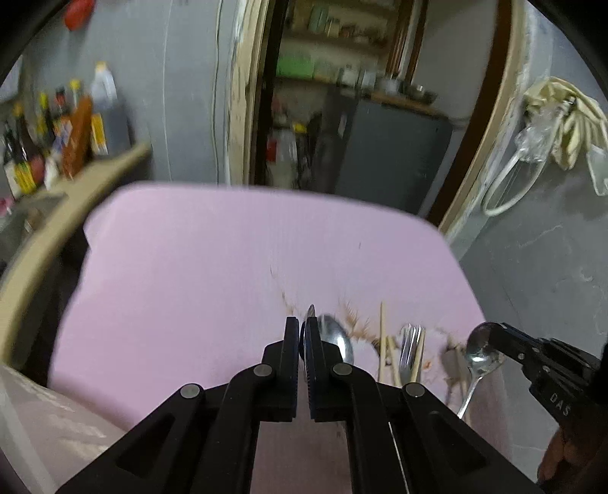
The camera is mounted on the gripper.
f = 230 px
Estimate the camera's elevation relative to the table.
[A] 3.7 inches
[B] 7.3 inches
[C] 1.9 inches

B

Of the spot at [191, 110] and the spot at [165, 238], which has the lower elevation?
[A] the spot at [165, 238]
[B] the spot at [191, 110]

A

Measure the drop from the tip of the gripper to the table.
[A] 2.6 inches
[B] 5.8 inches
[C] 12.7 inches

A

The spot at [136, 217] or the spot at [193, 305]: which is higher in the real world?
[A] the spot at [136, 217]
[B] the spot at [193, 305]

A

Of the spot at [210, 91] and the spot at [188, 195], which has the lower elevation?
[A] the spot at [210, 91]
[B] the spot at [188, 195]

B

